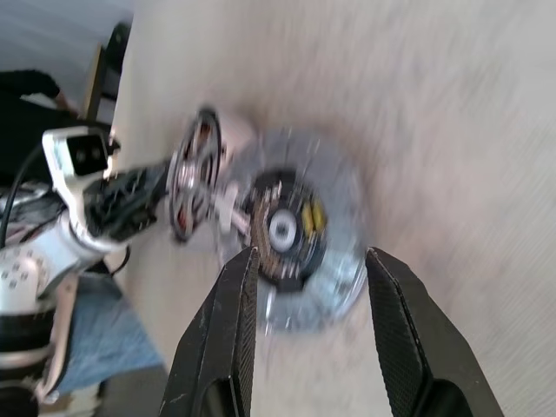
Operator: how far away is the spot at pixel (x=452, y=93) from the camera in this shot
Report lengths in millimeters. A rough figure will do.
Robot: 115 millimeters.
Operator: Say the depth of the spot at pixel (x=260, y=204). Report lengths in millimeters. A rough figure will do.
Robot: 135 millimeters.
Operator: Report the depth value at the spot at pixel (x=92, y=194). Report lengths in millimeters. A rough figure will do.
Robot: 281 millimeters.
